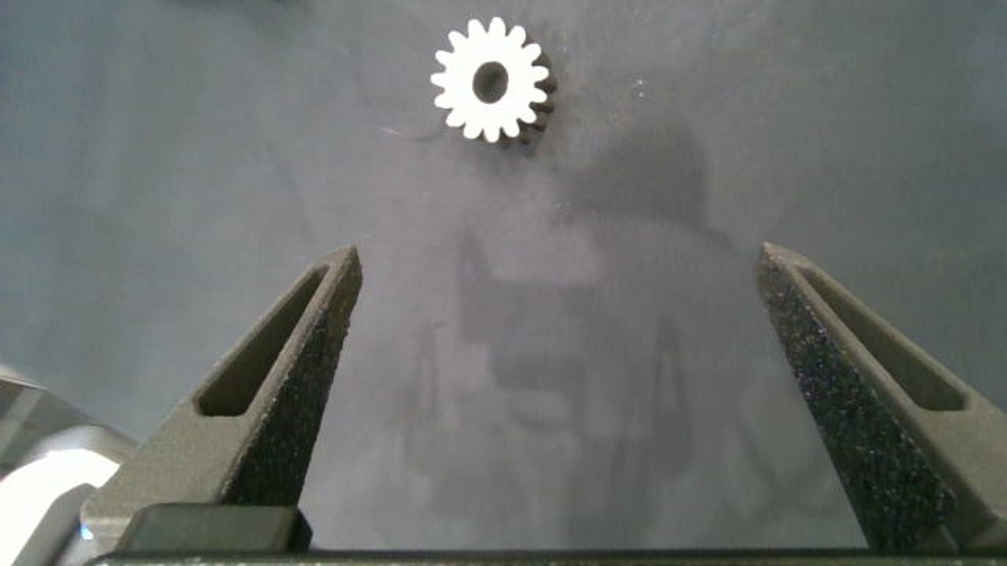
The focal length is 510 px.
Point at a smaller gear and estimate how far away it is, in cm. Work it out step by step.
Pixel: (497, 80)
Edges: (431, 80), (554, 80)
Size in the image = 554 - 431 = 123 px
Physical size ≈ 4.4 cm
Distance = focal length * physical size / size in the image = 510 * 4.4 / 123 = 18.2 cm
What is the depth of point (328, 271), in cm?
11.1
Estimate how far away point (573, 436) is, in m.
0.234
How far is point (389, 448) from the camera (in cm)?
25.8
